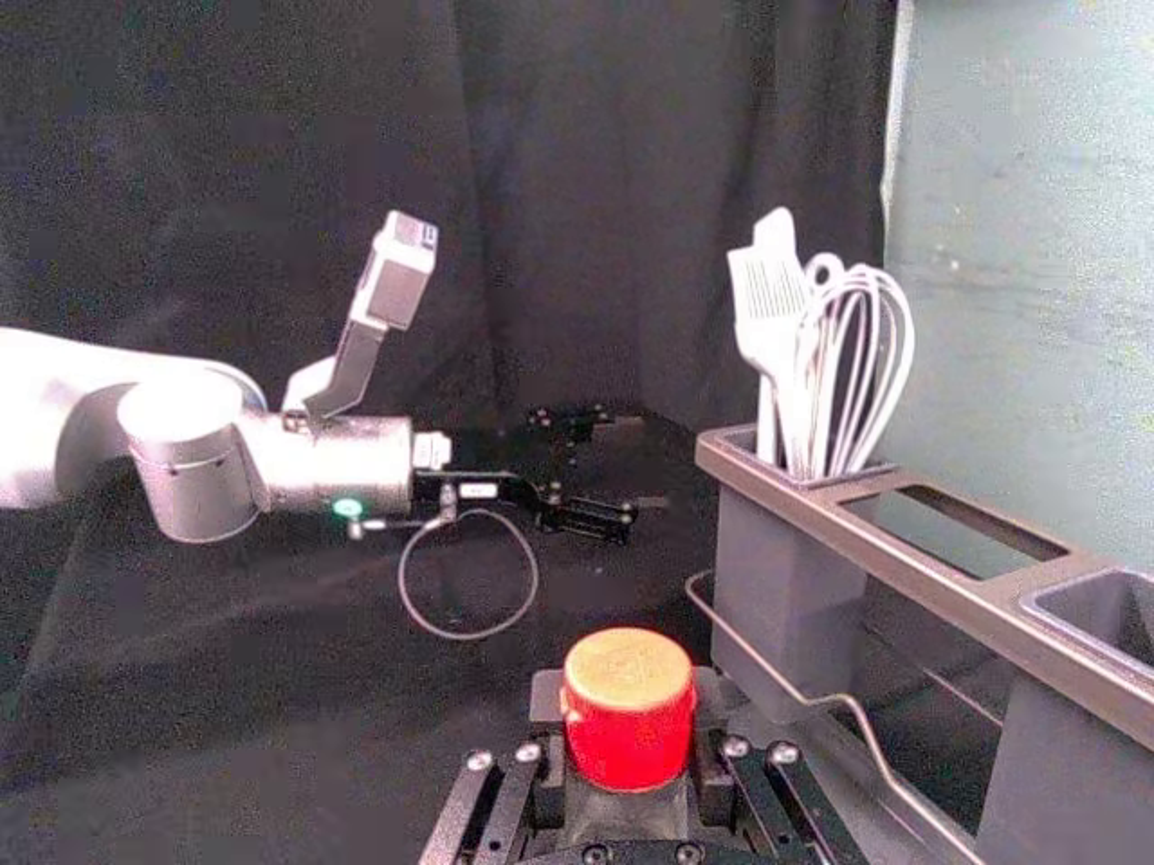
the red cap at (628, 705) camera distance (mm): 124
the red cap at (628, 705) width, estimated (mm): 24
